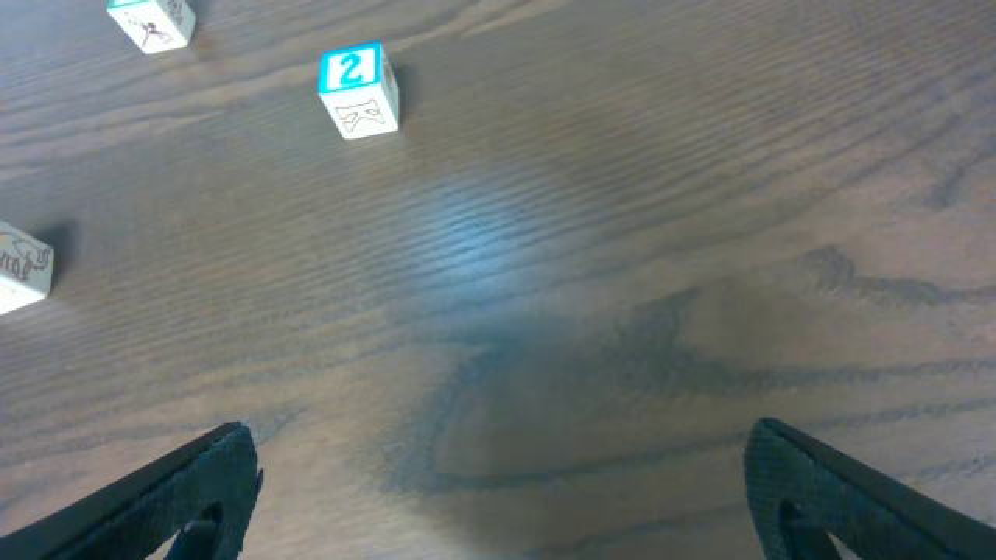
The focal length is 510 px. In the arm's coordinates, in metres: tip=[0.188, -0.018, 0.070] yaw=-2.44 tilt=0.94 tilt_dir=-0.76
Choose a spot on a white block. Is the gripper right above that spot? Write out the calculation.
White block: at (25, 254)
Spot straight below the gripper: (532, 502)
Error right in the picture: about -0.228 m
Error up in the picture: about 0.104 m
Picture right, in the arm's axes = (cos(yaw), sin(yaw)) = (cos(-2.44), sin(-2.44)) = (-0.764, -0.645)
Picture up, in the arm's axes = (-sin(yaw), cos(yaw)) = (0.645, -0.764)
Move = error right * picture right + error up * picture up = -0.228 * (-0.764, -0.645) + 0.104 * (0.645, -0.764) = (0.241, 0.068) m
Goal = tip + move = (0.188, -0.018) + (0.241, 0.068) = (0.429, 0.050) m
Distance to move = sqrt(0.241^2 + 0.068^2) = 0.250 m
Lined up (within 0.02 m)? 0.250 >= 0.02, so no
